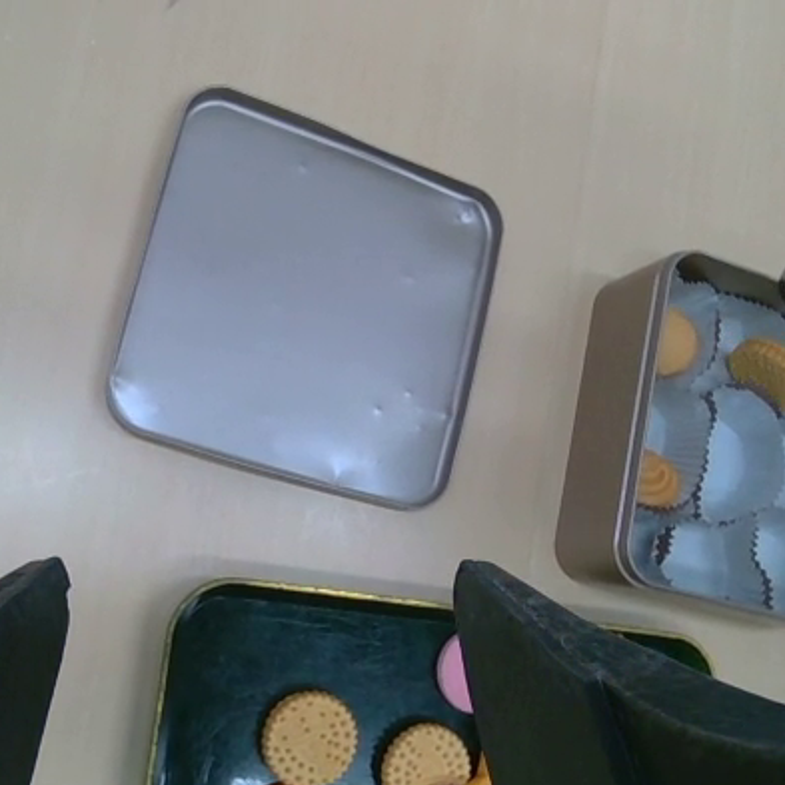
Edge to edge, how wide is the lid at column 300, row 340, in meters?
Around 0.184m
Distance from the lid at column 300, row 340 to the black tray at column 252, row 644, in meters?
Around 0.157m
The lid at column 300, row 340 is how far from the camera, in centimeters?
Around 40.7cm
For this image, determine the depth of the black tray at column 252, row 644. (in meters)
Around 0.390m
